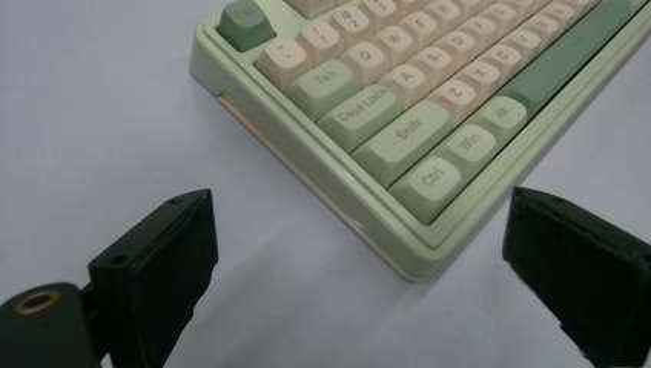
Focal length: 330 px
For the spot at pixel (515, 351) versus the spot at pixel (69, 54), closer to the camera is the spot at pixel (515, 351).
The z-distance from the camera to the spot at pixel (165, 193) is 0.14 m.
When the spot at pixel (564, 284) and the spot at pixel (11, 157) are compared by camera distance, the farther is the spot at pixel (11, 157).
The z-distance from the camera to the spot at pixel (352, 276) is 0.12 m.
